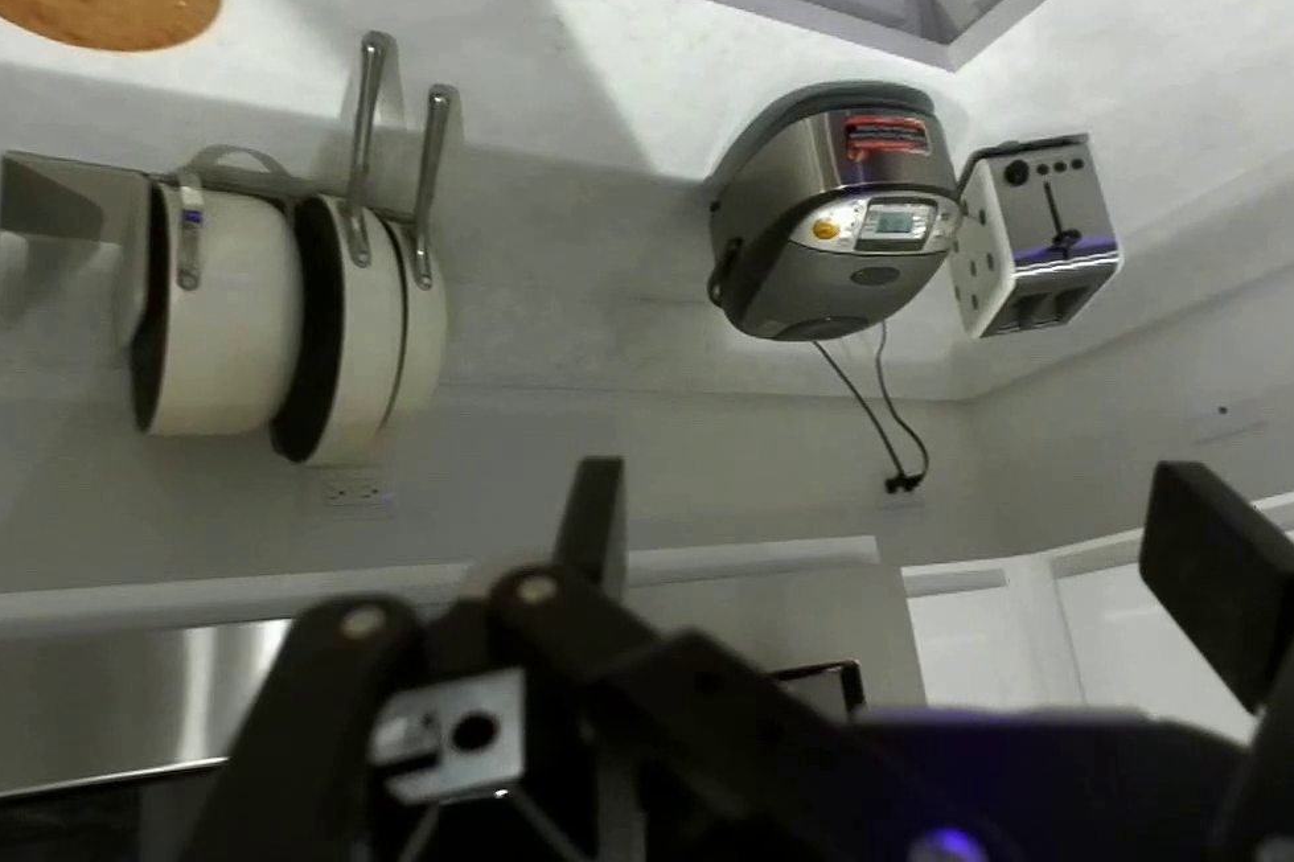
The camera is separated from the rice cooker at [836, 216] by 39.1 in.
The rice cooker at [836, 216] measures 11.6 in across.
